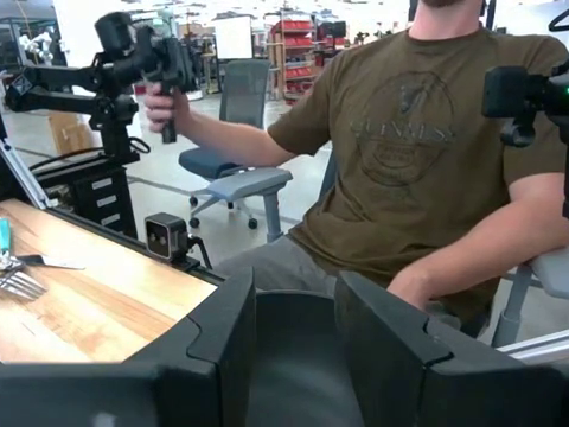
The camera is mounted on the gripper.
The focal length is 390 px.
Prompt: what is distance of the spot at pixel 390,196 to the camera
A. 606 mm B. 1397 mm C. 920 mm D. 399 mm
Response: A. 606 mm

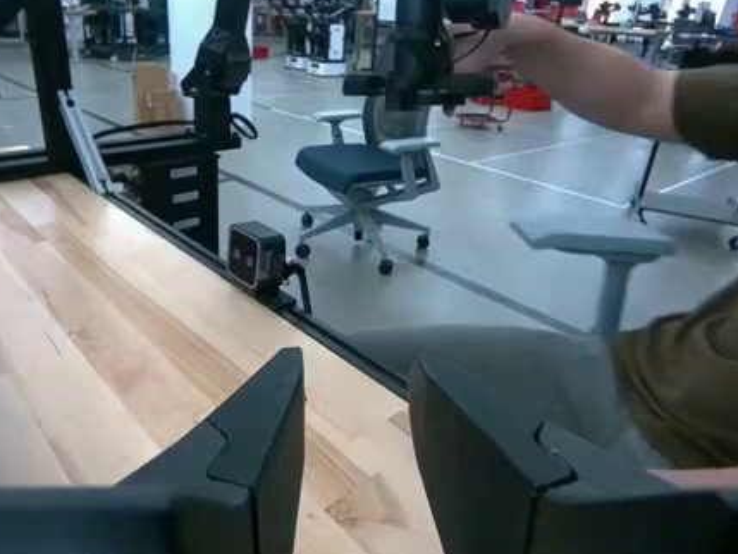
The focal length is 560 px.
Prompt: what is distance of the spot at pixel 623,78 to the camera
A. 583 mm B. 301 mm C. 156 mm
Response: A. 583 mm

